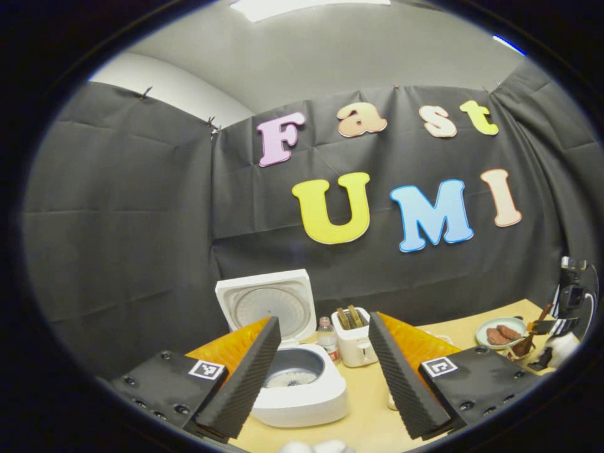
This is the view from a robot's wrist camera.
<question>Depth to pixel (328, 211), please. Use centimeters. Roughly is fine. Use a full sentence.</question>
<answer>Pixel (328, 211) lies at roughly 89 cm from the camera.</answer>
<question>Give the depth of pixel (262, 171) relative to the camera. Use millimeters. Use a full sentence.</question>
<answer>Pixel (262, 171) is at a depth of 1013 mm.</answer>
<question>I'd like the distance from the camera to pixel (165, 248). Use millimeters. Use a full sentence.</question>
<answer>The range from the camera to pixel (165, 248) is 785 mm.</answer>
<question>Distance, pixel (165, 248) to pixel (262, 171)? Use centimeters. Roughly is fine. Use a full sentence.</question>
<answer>The distance separating pixel (165, 248) and pixel (262, 171) is roughly 66 cm.</answer>
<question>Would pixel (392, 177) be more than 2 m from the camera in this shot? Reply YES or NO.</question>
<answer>NO.</answer>
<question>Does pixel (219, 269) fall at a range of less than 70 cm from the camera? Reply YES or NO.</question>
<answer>NO.</answer>
